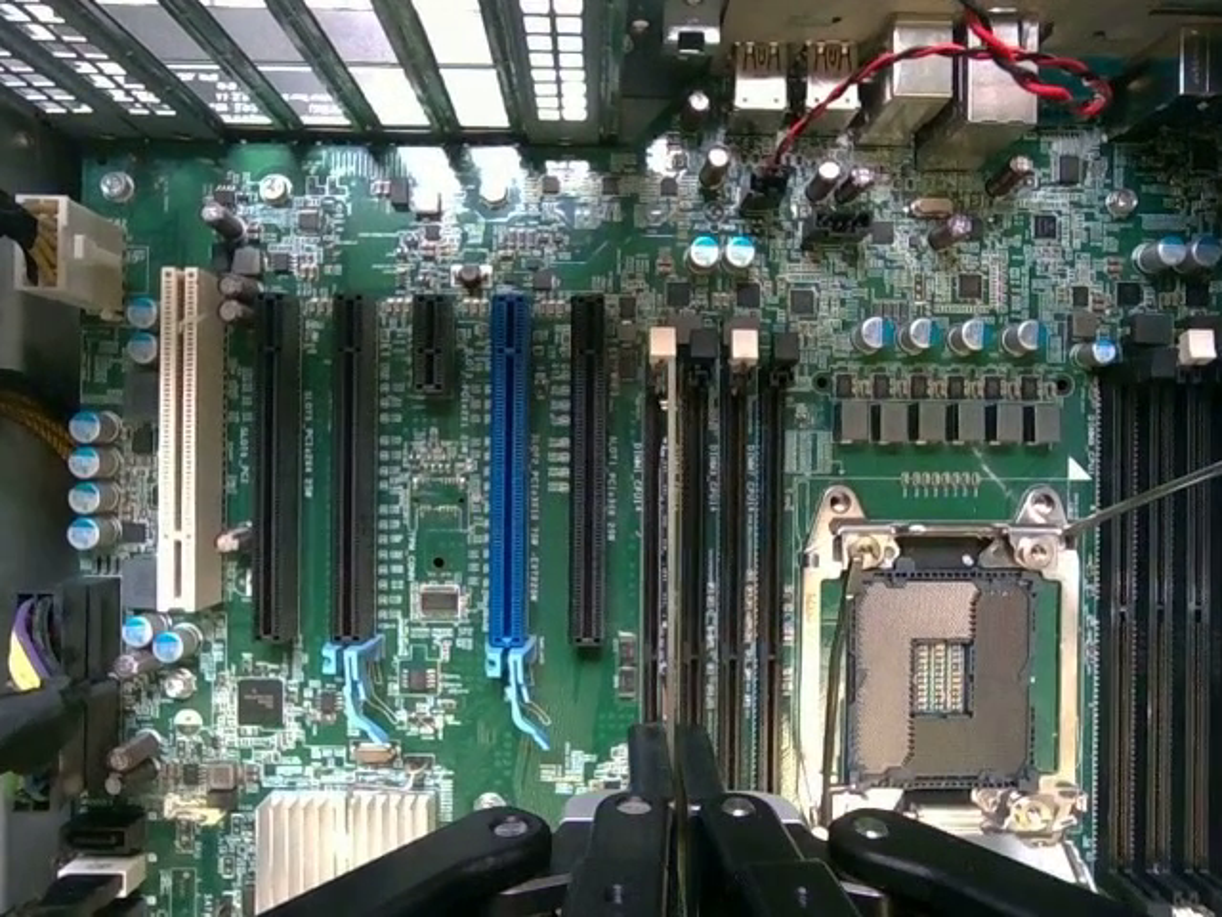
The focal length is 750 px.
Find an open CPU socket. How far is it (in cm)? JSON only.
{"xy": [946, 658], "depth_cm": 20.3}
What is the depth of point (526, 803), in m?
0.201
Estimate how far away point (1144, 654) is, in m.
0.203
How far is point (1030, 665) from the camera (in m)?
0.202
